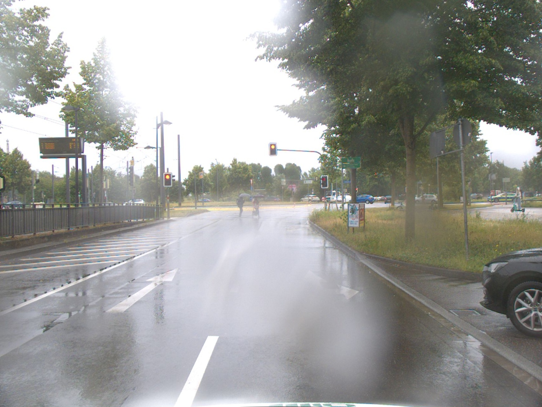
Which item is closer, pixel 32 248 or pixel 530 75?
pixel 530 75

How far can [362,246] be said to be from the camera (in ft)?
52.5

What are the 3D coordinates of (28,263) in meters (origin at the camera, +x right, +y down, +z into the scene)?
(-5.78, 1.37, 13.18)

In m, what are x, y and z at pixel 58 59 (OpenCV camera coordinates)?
(-5.96, -3.84, 15.44)

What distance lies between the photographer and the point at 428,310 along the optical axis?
758 cm

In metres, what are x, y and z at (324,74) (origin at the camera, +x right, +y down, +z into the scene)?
(1.66, -3.81, 16.92)

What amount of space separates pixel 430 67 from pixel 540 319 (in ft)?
30.4

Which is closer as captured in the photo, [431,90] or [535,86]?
[535,86]

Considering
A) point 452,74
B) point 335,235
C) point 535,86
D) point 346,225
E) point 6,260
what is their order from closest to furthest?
1. point 535,86
2. point 6,260
3. point 452,74
4. point 335,235
5. point 346,225

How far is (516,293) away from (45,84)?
540 inches

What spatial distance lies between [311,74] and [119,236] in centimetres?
1134

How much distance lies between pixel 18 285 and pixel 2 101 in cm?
497

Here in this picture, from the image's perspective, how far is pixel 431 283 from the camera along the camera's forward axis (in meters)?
9.92

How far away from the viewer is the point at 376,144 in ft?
77.2

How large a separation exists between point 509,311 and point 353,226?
15111 millimetres

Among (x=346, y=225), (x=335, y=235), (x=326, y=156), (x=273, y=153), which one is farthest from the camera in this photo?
(x=273, y=153)

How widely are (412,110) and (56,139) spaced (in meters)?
14.3

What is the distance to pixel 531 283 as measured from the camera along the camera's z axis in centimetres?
605

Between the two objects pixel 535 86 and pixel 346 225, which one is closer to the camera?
pixel 535 86

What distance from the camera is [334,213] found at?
1323 inches

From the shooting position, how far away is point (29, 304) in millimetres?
8107

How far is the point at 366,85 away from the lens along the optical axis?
60.9 ft

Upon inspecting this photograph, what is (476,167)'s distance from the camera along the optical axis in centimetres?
5805
